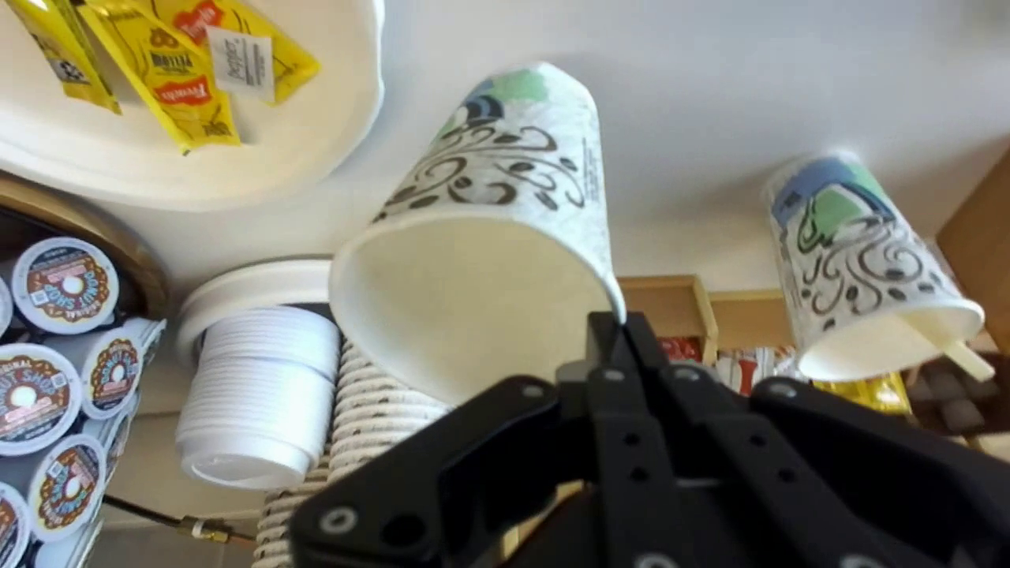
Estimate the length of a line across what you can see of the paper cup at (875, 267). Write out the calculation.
Actual span ≈ 12.5 cm
Endpoints: (853, 155), (897, 370)
Apparent span = √((897 - 853)² + (370 - 155)²) = 219 px
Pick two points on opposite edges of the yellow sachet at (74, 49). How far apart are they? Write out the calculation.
Actual span ≈ 2.0 cm
Endpoints: (50, 65), (88, 41)
Apparent span = √((88 - 50)² + (65 - 41)²) = 45 px
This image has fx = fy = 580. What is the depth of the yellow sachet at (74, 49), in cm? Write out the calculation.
Distance from the camera = focal length × actual span / apparent span = 580 × 2.0 / 45 = 25.8 cm
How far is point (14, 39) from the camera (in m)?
0.24
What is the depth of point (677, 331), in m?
0.42
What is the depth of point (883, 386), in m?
0.45
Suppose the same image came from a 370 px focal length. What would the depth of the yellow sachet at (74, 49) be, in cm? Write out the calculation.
Distance from the camera = focal length × actual span / apparent span = 370 × 2.0 / 45 = 16.4 cm
